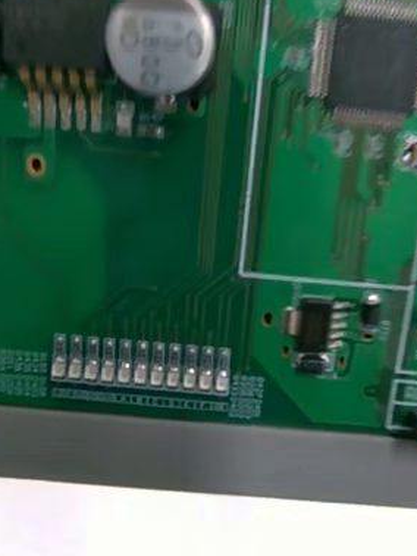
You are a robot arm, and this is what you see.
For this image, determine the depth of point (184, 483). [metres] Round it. 0.08
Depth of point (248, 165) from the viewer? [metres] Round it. 0.06
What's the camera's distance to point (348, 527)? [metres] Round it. 0.25
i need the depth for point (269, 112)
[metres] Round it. 0.06
